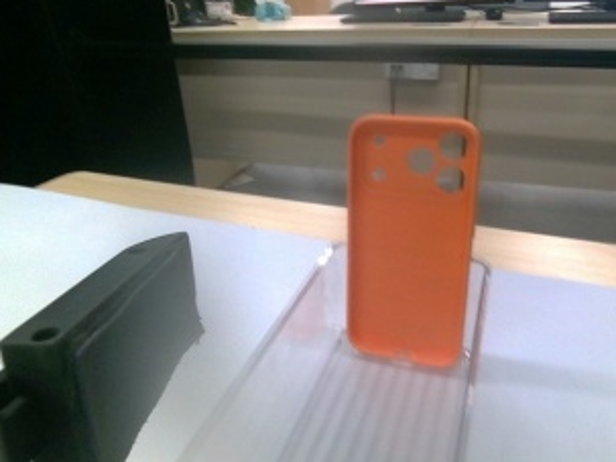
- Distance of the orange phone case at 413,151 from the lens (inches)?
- around 10.0 inches
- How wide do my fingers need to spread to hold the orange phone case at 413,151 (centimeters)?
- around 7.4 centimeters
